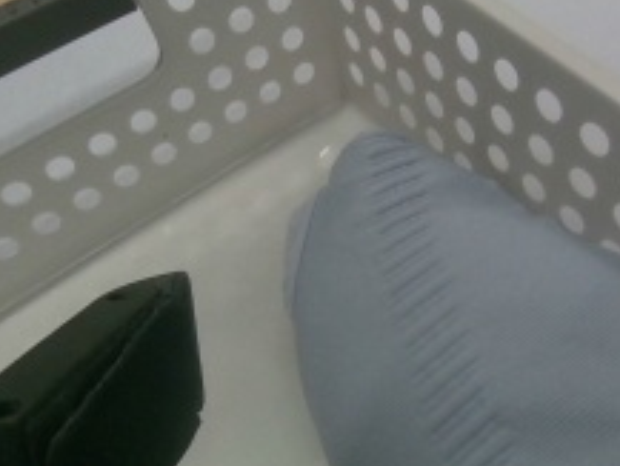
What is the Euclidean distance between the spot at column 124, row 273 and the pale blue folded cloth at column 527, row 401 in m? 0.158 m
From the camera, how far is the spot at column 135, row 150 in m? 0.223 m
Depth of the spot at column 32, row 390 from the viewer in m? 0.068 m
How far is the pale blue folded cloth at column 527, row 401 from where the picture was taken in m? 0.119 m
does the camera sit more than 0.5 m from the spot at column 124, row 273 no
Which is the far one, the spot at column 278, row 124 or the spot at column 510, row 361? the spot at column 278, row 124
If I'm looking through this camera, how far away is the spot at column 387, row 78 in m? 0.216 m
